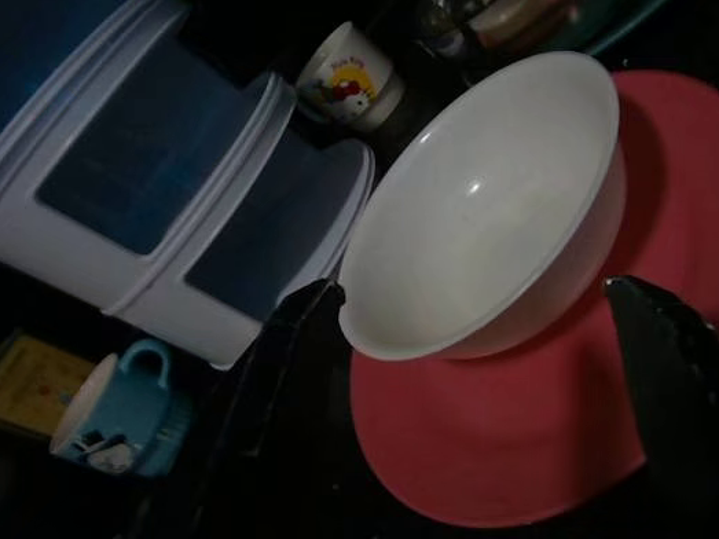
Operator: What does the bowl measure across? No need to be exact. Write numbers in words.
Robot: Five inches.
